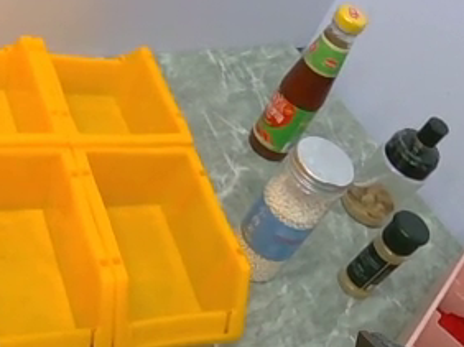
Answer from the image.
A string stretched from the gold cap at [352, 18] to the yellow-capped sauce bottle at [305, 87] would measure 8.5 centimetres.
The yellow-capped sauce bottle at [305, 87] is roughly 4.6 centimetres across.
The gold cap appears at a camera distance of 63.2 centimetres.
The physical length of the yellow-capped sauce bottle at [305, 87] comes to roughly 19.1 centimetres.
